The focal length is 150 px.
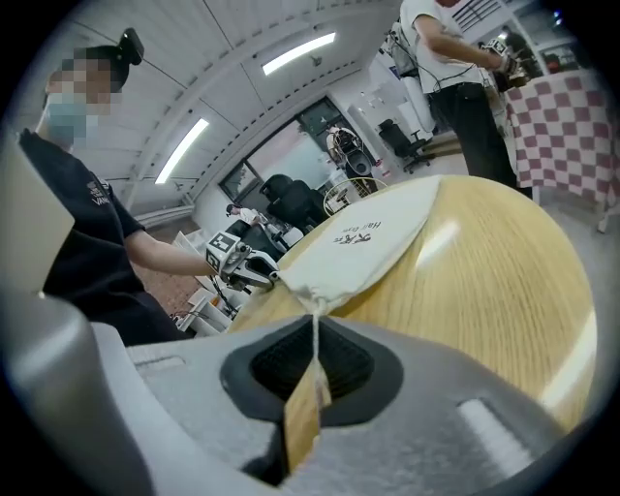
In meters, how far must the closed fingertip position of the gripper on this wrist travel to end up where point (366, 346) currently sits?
0.054

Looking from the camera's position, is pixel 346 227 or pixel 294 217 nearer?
pixel 346 227

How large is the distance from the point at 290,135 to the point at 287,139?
0.484 ft

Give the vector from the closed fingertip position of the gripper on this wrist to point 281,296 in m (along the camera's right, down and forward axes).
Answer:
(-0.057, 0.054, 0.176)

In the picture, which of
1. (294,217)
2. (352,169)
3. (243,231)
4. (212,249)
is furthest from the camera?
(352,169)

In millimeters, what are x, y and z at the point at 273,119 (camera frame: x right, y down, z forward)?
(-927, -2925, 2784)

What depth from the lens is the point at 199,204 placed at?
3356mm

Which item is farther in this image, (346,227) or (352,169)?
(352,169)

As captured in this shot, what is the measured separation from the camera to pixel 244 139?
9.480 ft

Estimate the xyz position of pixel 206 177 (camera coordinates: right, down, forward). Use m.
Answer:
(-2.737, -1.704, 3.111)

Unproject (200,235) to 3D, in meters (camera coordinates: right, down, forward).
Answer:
(-2.707, -0.190, 3.008)

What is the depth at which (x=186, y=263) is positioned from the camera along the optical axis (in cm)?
33.1

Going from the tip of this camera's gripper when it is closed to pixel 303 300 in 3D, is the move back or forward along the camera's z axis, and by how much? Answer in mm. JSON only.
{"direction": "forward", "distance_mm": 86}

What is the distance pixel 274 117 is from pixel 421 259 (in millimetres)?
4091

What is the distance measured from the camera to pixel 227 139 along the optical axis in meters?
2.610

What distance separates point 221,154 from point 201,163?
55.8cm

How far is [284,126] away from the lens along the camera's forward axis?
3131mm

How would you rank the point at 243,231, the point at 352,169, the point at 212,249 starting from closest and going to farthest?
1. the point at 212,249
2. the point at 243,231
3. the point at 352,169

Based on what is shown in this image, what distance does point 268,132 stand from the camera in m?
3.111

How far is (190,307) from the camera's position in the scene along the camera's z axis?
1.832 meters

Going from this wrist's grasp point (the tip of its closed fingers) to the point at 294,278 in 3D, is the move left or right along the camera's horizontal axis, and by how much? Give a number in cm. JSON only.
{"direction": "left", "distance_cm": 2.7}

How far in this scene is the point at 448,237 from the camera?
12.0 centimetres

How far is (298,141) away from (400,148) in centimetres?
238.5

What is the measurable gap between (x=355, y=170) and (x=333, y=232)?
2.277 meters

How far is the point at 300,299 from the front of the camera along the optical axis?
203mm

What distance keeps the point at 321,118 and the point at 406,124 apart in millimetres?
2036

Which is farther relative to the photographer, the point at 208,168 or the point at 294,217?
the point at 208,168
